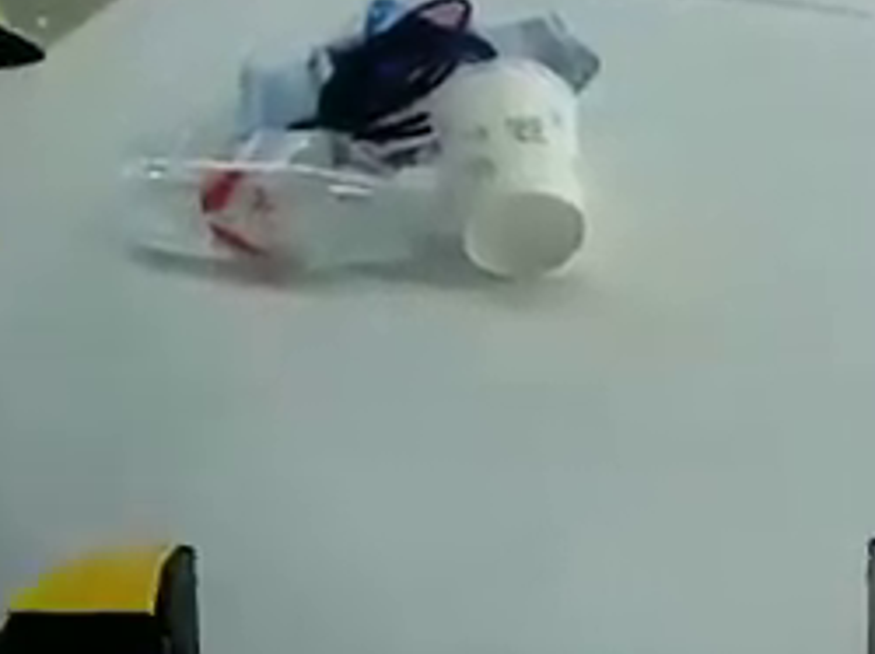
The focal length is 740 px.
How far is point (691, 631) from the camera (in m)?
0.204
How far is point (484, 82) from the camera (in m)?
0.337
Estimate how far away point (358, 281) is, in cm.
33.3
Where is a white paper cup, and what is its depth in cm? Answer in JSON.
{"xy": [502, 113], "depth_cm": 32.4}
